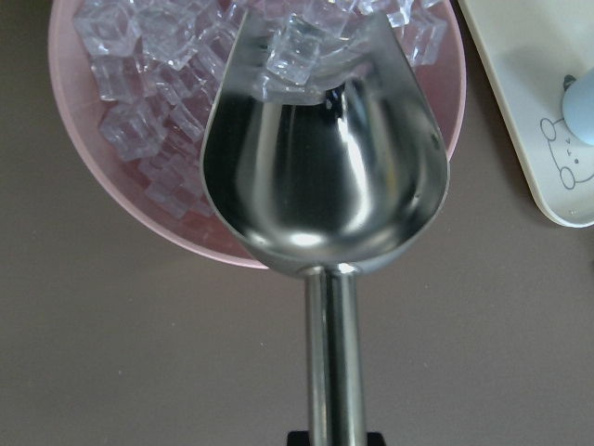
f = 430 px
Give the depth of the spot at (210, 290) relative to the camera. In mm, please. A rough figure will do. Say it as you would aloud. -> two hundred seventy-six millimetres
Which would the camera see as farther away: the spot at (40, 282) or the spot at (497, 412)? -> the spot at (497, 412)
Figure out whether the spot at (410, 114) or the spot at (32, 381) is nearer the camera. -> the spot at (410, 114)
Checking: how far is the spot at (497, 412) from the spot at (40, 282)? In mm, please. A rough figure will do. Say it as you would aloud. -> three hundred fourteen millimetres
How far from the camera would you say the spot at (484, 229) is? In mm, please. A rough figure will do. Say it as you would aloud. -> three hundred nineteen millimetres
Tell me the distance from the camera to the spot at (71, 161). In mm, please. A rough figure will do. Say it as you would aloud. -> two hundred seventy millimetres
